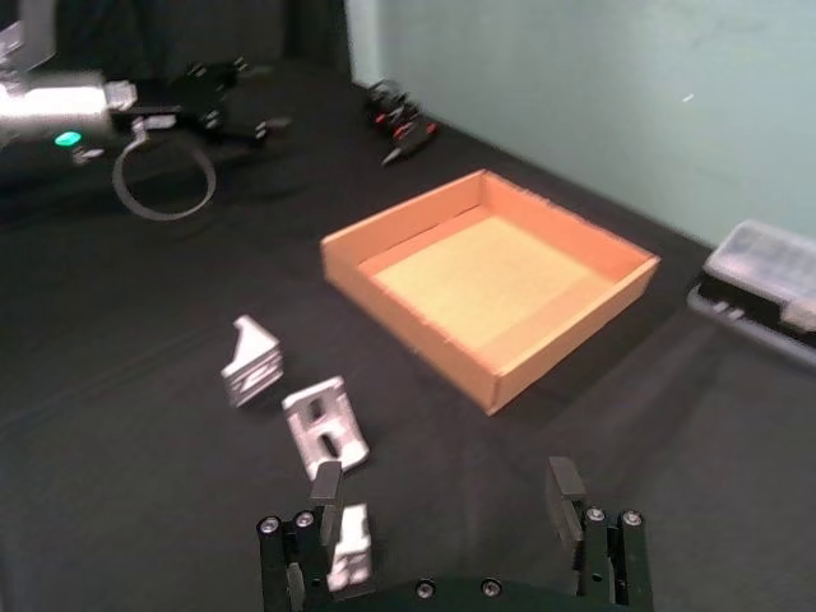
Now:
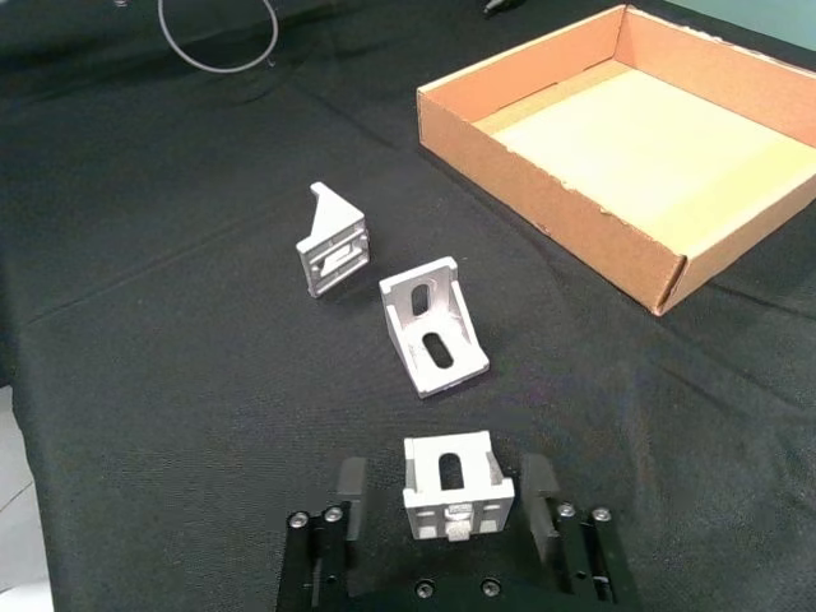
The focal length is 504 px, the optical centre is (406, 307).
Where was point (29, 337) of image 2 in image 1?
out of view
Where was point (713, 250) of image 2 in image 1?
[520, 368]
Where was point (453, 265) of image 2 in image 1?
[338, 384]
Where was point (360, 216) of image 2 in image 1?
[274, 343]
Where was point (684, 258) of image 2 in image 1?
[498, 377]
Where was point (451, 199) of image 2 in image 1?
[348, 324]
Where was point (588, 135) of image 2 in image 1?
[454, 271]
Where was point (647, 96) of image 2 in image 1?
[500, 239]
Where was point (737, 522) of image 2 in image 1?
[529, 560]
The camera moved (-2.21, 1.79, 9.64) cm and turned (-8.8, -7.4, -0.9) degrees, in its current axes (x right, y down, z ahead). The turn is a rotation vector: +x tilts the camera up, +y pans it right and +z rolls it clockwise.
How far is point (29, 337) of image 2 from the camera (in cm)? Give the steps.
In image 1: out of view, so can't triangulate
Depth ≈ 26.4 cm
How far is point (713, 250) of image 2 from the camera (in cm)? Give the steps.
In image 1: (520, 368)
Lens distortion: small
With the camera's turn undone = (520, 368) rotated by (8.8, 7.4, 0.9) degrees = (589, 293)
Disparity in x = 589 − 713 = -124 px
Pixels from centre = 589 − 406 = 183 px
Depth = (focal length × move right − pixels from centre × move ahead) / disparity = (504 × (-2.21) − 183 × 9.64) / (-124) = (-1113.84 − 1764.12) / (-124) = -2877.96 / (-124) = 23.2 cm
